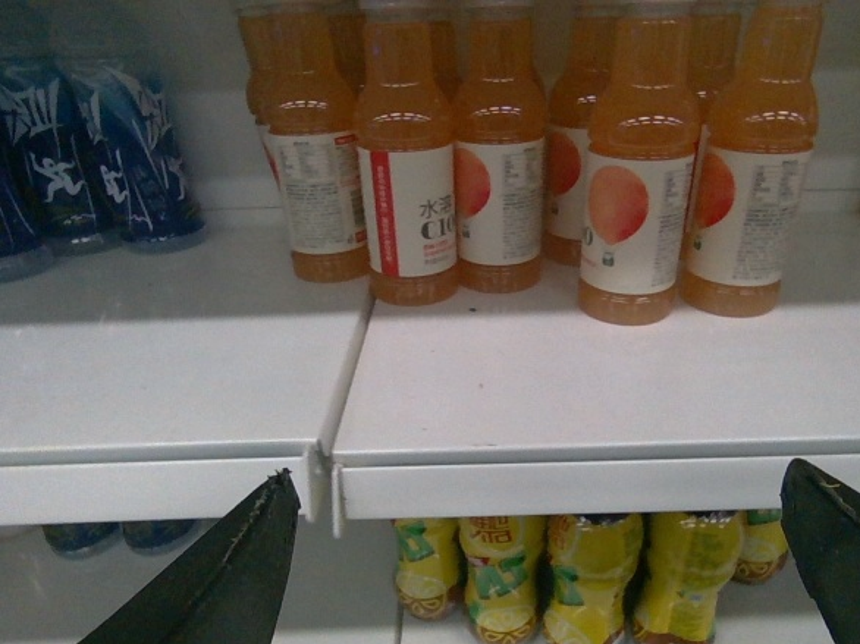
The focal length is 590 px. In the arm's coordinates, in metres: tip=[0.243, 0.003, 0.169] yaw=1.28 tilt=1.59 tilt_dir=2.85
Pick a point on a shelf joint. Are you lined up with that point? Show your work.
Shelf joint: pixel (326, 470)
Spot straight below the gripper: below the image
Offset right in the image ≈ -0.084 m
Offset up in the image ≈ 0.146 m
Image right, in the arm's axes = (cos(yaw), sin(yaw)) = (cos(1.28), sin(1.28)) = (0.287, 0.958)
Image up, in the arm's axes = (-sin(yaw), cos(yaw)) = (-0.958, 0.287)
Move = offset right · image right + offset up · image up = -0.084 · (0.287, 0.958) + 0.146 · (-0.958, 0.287) = (-0.164, -0.039) m
New position = tip + move = (0.243, 0.003) + (-0.164, -0.039) = (0.079, -0.036) m
Length of the move = √((-0.164)² + (-0.039)²) = 0.169 m
Lined up (within 0.02 m)? 0.169 ≥ 0.02, so no
